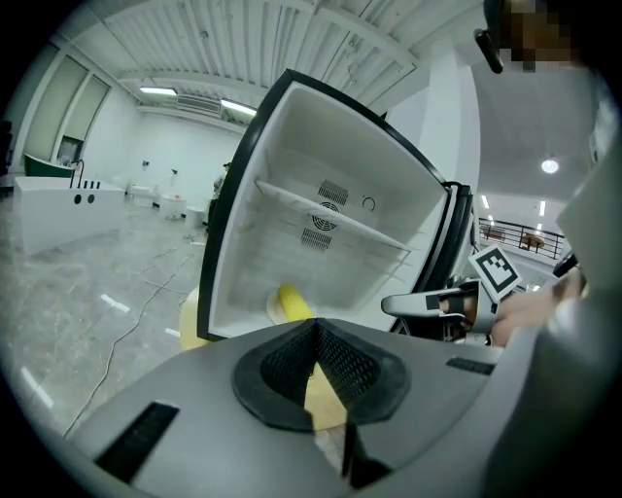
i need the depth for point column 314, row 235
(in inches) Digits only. 16.7
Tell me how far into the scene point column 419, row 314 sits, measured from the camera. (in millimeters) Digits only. 148
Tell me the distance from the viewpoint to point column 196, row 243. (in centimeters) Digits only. 203.0
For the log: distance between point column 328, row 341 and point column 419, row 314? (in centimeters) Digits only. 13.4
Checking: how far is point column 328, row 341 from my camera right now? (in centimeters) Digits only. 9.0
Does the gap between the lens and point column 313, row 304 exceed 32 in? no
